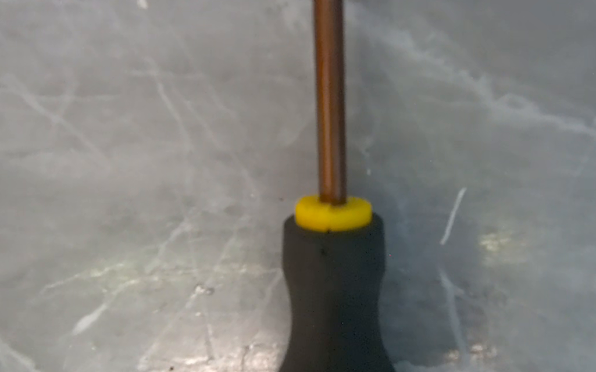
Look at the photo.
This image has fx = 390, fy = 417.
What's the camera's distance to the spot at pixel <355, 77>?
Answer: ~0.074 meters.
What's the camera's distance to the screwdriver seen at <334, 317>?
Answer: ~0.068 meters.
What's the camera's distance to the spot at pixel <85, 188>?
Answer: ~0.089 meters.
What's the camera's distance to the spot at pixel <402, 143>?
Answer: ~0.074 meters.
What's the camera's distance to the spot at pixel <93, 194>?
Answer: ~0.089 meters.
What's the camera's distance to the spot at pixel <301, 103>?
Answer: ~0.077 meters.
